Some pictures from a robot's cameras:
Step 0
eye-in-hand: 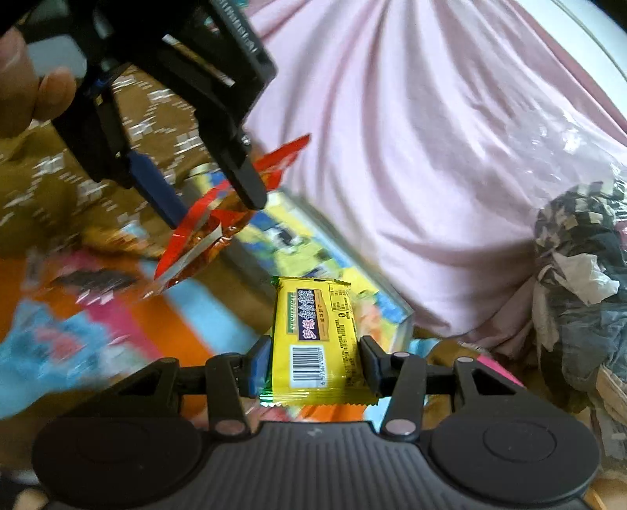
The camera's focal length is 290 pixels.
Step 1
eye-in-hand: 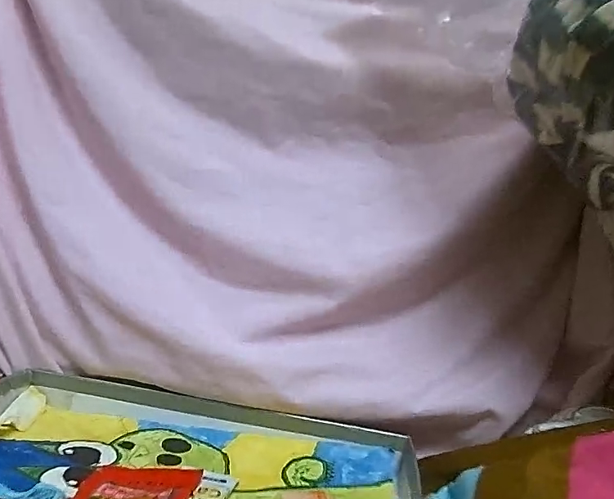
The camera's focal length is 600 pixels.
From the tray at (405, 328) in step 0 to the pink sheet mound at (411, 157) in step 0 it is 32 centimetres.
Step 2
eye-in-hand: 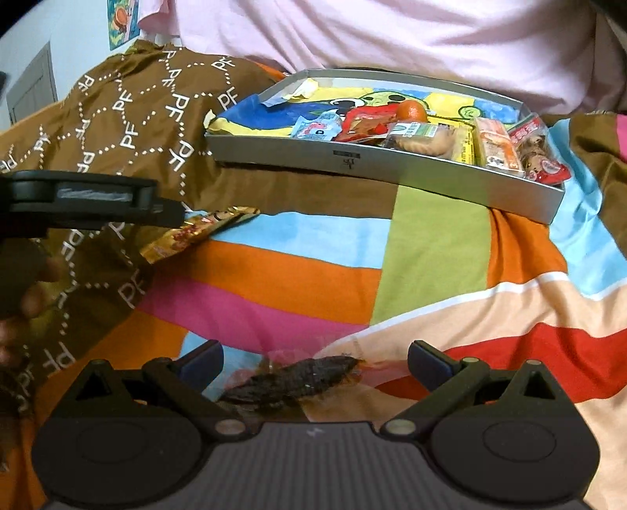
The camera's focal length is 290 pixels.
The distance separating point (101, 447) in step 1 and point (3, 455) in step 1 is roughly 8 centimetres.
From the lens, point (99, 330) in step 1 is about 49 centimetres away.
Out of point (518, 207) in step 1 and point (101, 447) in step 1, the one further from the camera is point (518, 207) in step 1.
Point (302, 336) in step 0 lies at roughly 14 centimetres from the camera.
